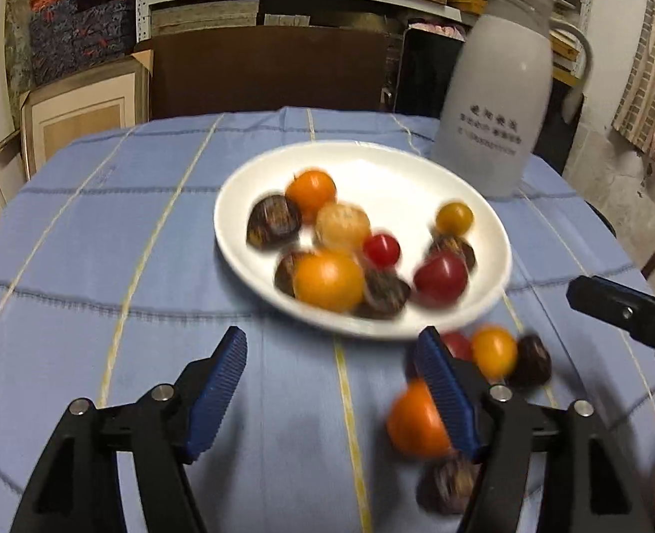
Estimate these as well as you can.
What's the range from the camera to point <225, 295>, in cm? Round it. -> Maybe 22 cm.
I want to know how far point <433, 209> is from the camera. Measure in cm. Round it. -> 31 cm or so.
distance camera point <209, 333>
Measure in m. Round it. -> 0.19 m, roughly.
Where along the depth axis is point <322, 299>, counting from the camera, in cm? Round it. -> 17 cm.
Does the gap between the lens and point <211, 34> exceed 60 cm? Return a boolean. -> True
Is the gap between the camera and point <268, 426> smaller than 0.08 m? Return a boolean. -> False
